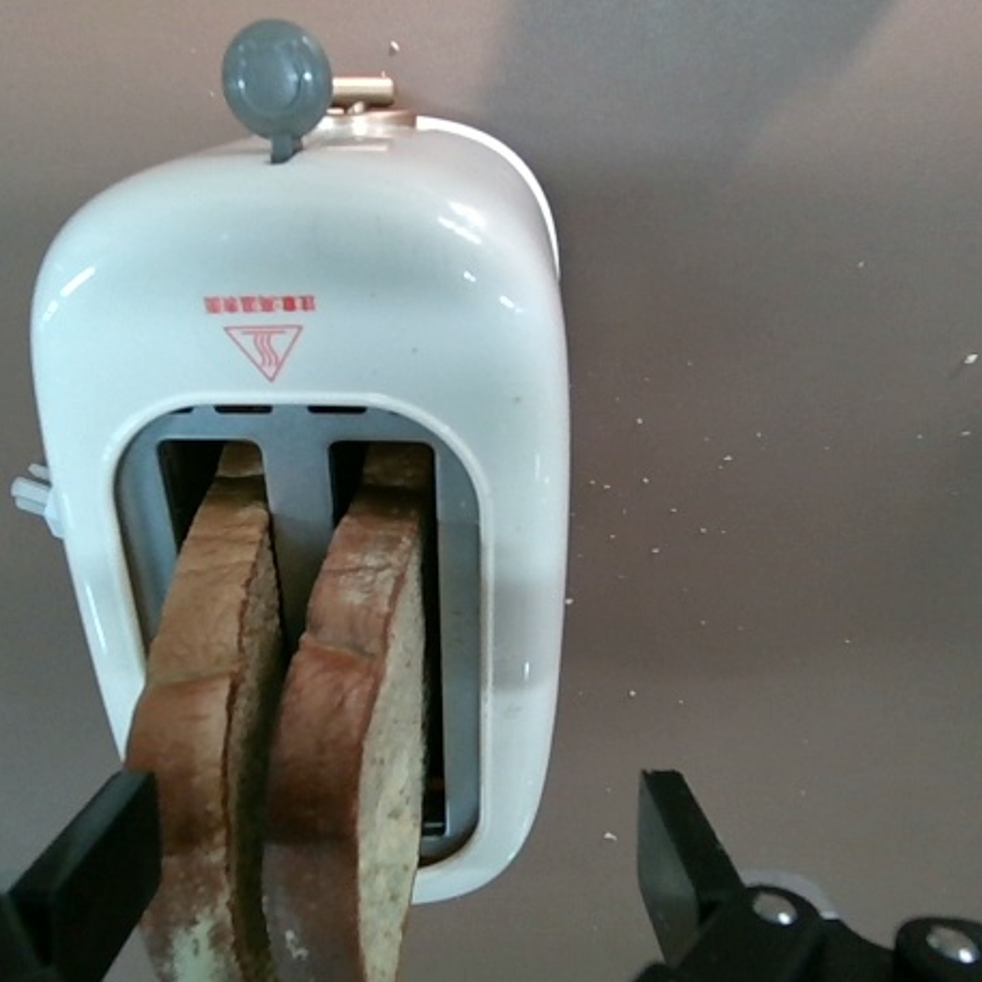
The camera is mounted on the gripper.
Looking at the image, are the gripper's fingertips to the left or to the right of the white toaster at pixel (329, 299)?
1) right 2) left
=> 1
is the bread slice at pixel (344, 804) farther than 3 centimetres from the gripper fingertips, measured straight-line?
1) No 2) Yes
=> 1
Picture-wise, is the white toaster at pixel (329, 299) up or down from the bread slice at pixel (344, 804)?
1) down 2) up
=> 2
